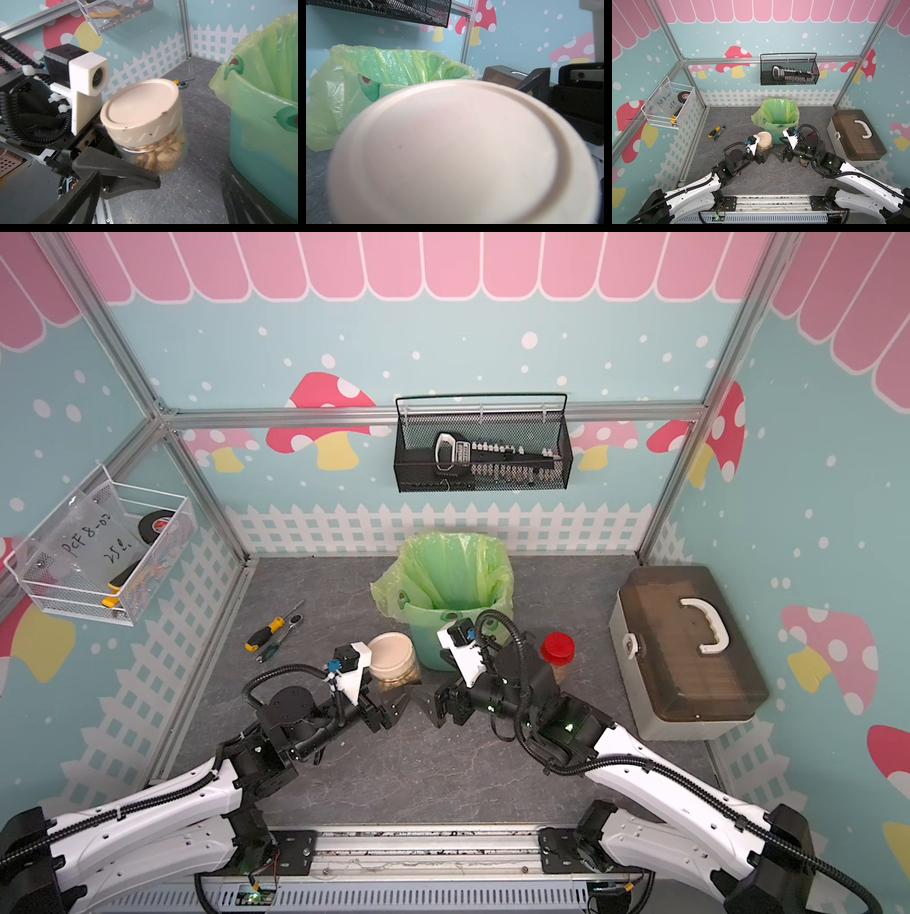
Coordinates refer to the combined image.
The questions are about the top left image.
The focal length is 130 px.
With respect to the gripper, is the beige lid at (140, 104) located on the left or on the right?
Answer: Left for the beige lid at (140, 104).
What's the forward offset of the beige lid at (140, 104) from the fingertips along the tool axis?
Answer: Estimated 47 millimeters.
